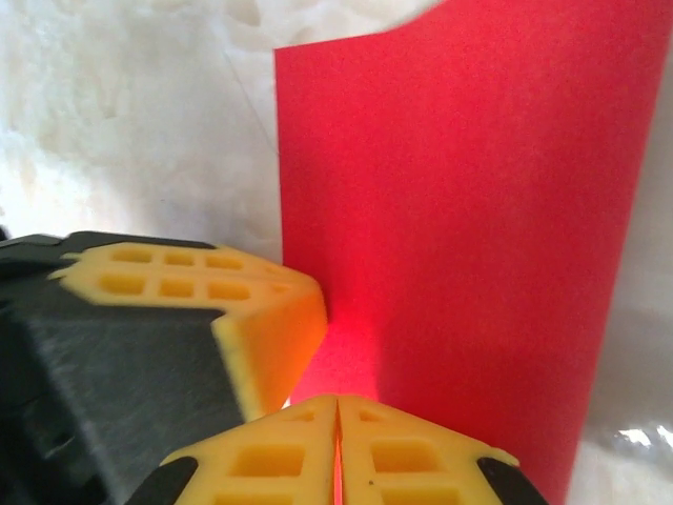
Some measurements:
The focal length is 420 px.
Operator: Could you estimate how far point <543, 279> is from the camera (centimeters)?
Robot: 8.5 centimeters
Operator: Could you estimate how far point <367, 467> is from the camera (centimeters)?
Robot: 6.1 centimeters
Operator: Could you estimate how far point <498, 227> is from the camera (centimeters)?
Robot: 8.8 centimeters
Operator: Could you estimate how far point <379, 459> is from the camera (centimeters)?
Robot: 7.1 centimeters
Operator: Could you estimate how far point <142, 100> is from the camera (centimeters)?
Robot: 15.0 centimeters
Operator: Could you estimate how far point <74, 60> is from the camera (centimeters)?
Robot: 17.1 centimeters
